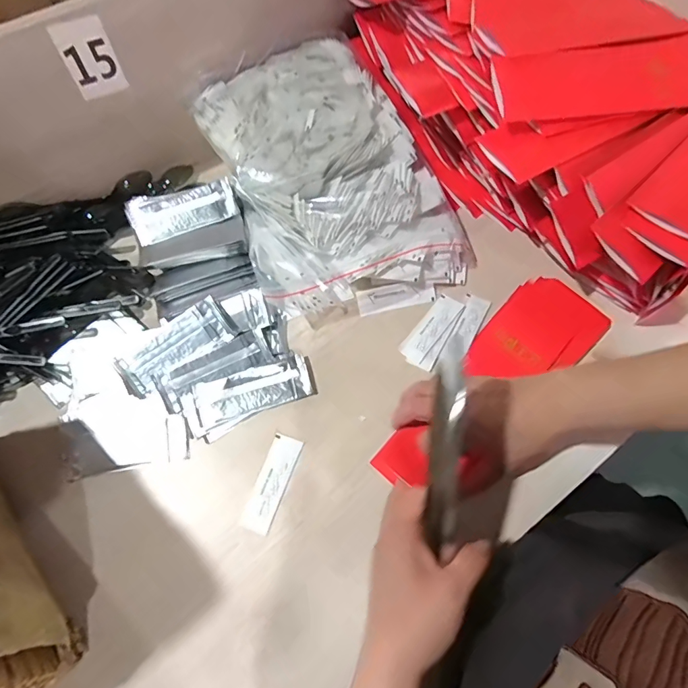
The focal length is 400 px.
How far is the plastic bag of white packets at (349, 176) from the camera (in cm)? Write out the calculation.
Opposite edges: (313, 39), (408, 280)
Real size ≈ 31.7 cm
Size in pixels = √((408 − 313)² + (280 − 39)²) = 259 px
Distance = focal length × real size / size in pixels = 400 × 31.7 / 259 = 49.0 cm
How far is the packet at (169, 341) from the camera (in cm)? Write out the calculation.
Opposite edges: (123, 382), (226, 312)
Real size ≈ 13.6 cm
Size in pixels = √((226 − 123)² + (382 − 312)²) = 125 px
Distance = focal length × real size / size in pixels = 400 × 13.6 / 125 = 43.5 cm
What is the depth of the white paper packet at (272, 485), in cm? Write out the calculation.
Opposite edges: (291, 437), (251, 531)
Real size ≈ 10.3 cm
Size in pixels = √((291 − 251)² + (531 − 437)²) = 102 px
Distance = focal length × real size / size in pixels = 400 × 10.3 / 102 = 40.4 cm
